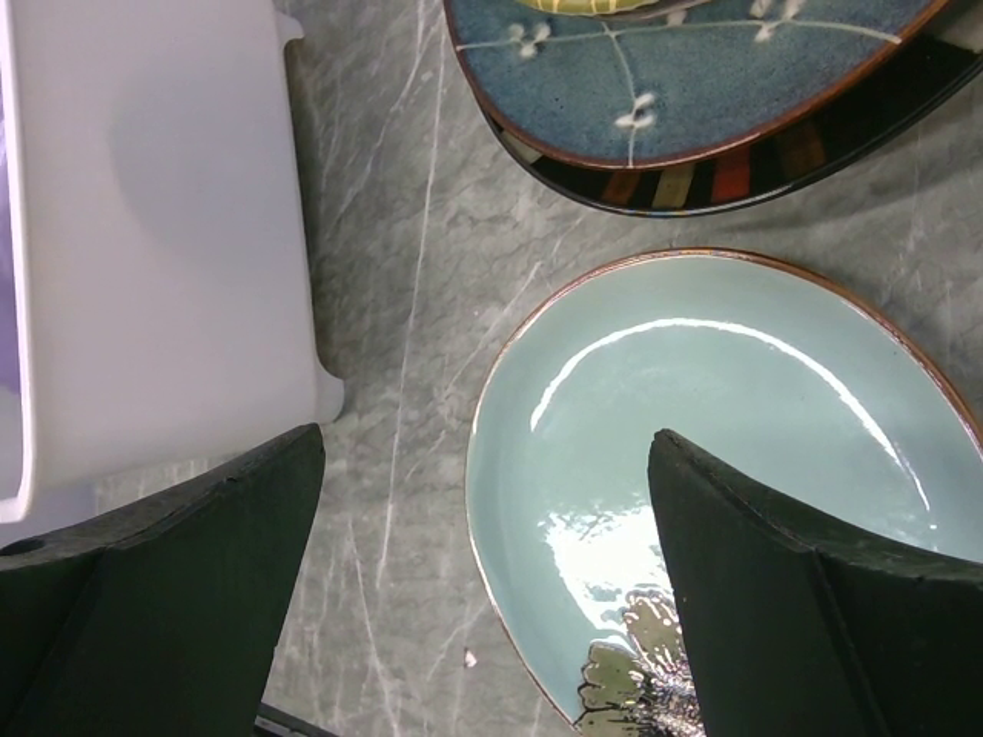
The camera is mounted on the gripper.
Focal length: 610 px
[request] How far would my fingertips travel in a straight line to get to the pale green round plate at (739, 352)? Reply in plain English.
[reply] The separation between the fingertips and the pale green round plate at (739, 352) measures 11.6 cm.
